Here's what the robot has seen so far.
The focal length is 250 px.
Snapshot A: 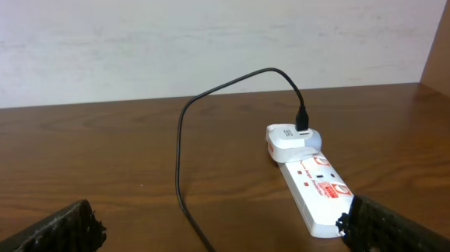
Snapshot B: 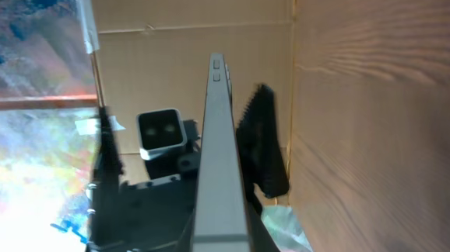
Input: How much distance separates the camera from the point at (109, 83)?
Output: Roughly 777 mm.
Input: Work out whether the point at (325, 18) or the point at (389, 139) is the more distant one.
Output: Farther: the point at (325, 18)
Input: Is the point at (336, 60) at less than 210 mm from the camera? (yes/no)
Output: No
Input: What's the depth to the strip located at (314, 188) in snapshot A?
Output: It's about 309 mm away.
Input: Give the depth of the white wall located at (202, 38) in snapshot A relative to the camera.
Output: Its depth is about 560 mm.
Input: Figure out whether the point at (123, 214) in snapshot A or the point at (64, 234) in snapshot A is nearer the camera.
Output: The nearer one is the point at (64, 234) in snapshot A.
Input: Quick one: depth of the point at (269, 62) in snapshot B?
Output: 753 mm, roughly.
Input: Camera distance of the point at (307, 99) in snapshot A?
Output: Estimated at 593 mm.
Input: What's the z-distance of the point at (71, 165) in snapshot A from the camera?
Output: 399 mm from the camera.
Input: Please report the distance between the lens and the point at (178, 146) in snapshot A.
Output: That's 377 mm.
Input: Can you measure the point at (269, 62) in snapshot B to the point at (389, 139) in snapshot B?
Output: My estimate is 476 mm.
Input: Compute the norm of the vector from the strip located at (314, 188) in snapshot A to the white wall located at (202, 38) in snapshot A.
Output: Just about 401 mm.
